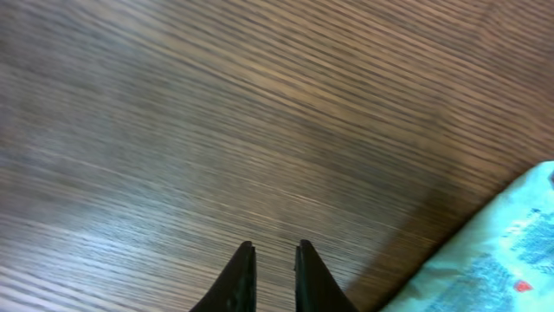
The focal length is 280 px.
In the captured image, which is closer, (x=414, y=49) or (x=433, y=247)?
(x=414, y=49)

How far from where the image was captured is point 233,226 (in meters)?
0.136

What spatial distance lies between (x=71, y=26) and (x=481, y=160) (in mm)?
192

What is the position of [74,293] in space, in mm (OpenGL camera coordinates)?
(-103, -69, -140)

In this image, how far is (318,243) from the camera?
139mm

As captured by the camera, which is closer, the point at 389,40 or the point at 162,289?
the point at 389,40

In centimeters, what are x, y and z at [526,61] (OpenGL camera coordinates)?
(11.1, 4.3, -12.4)

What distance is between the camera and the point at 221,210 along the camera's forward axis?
133mm

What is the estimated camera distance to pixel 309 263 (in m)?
0.075

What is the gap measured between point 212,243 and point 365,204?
7.7 centimetres

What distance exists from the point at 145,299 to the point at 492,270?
0.531 ft

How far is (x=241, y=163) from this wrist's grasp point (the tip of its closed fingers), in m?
0.048

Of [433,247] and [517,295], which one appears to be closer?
[517,295]

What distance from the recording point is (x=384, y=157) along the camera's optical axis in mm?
131

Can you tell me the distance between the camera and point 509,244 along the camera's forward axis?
4.53 inches

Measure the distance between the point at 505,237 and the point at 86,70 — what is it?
0.189 meters

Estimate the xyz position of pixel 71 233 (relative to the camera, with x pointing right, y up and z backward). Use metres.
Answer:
(-0.099, -0.037, -0.133)

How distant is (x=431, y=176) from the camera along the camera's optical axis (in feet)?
0.439

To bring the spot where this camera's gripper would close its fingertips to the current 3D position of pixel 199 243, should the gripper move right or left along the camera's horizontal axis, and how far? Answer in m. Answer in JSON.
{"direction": "left", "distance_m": 0.037}

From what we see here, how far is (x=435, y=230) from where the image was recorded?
5.52 inches

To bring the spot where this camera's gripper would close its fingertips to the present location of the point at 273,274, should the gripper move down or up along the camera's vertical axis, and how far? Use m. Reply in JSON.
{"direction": "down", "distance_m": 0.026}

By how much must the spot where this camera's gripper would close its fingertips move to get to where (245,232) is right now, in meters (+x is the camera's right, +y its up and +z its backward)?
(-0.015, -0.003, -0.041)

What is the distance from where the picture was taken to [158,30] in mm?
116

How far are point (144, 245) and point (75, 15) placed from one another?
0.105m

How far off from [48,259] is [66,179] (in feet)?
0.141
